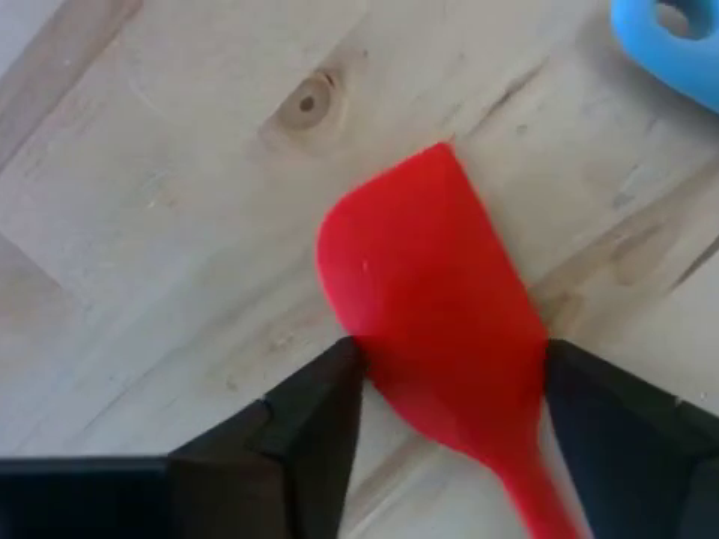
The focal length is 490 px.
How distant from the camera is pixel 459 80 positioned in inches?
3.52

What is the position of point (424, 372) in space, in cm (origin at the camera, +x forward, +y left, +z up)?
(9.3, -1.3, -2.0)

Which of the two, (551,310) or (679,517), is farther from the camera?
(551,310)

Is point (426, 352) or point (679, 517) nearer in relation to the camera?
point (679, 517)

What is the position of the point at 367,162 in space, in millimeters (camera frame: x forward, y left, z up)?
(94, -2, 21)

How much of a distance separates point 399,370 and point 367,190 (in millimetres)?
35

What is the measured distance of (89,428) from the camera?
0.365ft

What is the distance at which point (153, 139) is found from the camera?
0.10 metres

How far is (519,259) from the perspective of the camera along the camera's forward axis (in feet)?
0.31

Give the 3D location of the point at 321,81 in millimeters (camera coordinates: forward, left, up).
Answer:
(92, 7, 35)

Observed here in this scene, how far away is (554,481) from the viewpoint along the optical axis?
3.90 inches

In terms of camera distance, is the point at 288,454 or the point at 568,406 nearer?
the point at 288,454

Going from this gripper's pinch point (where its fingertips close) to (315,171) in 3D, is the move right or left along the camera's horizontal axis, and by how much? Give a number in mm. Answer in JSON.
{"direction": "left", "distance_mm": 30}

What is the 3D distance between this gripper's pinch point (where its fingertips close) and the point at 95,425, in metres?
0.08

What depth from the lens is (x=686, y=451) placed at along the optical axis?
0.06 meters

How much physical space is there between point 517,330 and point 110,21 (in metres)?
0.10

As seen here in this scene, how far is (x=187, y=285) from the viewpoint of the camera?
0.10 m

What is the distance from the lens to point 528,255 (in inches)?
3.71

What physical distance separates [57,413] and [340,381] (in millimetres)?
68

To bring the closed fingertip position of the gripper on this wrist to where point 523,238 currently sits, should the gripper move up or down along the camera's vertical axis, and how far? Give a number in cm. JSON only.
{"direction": "up", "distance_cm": 2.6}

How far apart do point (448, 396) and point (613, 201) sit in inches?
1.97

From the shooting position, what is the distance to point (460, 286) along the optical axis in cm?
8.9

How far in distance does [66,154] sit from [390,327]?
0.07m

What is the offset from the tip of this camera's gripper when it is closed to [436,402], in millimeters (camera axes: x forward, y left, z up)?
(-13, 7, -6)
